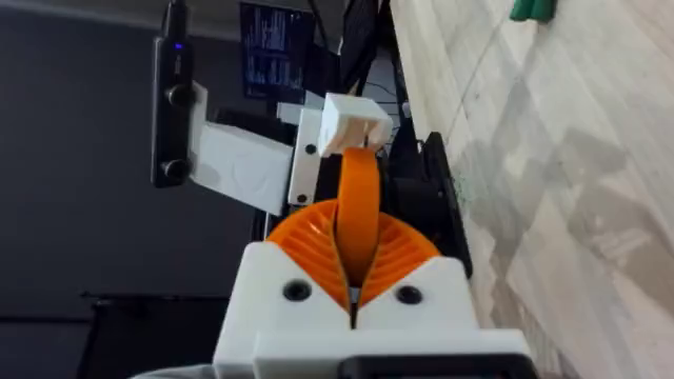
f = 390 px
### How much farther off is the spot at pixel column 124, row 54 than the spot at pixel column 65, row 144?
54 cm.

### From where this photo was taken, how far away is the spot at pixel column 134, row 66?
Depth: 267 cm.

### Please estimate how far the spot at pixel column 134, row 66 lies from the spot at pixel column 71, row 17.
They're about 70 cm apart.

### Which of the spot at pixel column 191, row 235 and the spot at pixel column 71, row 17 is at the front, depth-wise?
The spot at pixel column 191, row 235, it seems.

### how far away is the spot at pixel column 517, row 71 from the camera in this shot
It's about 35 cm away.

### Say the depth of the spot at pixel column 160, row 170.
Roughly 33 cm.

